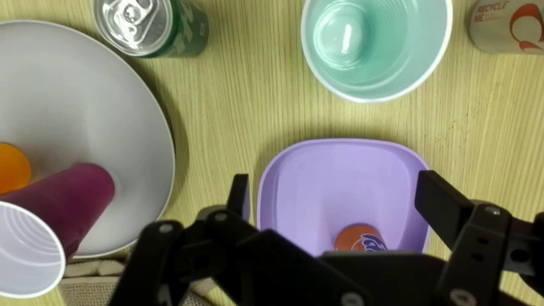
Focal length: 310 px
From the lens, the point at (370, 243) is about 33.1 centimetres away.
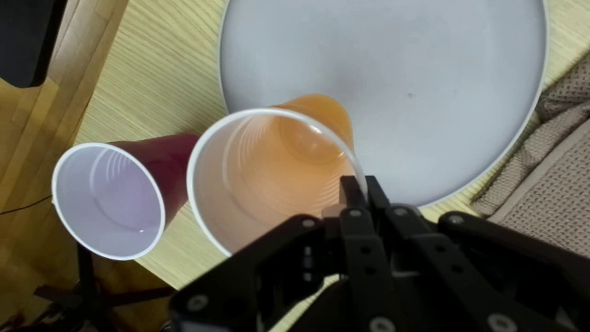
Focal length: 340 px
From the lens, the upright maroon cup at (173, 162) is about 27.3 centimetres away.
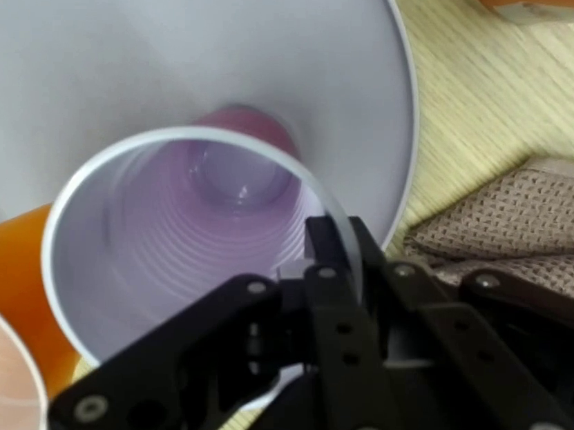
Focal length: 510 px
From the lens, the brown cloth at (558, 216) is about 23.8 centimetres away.
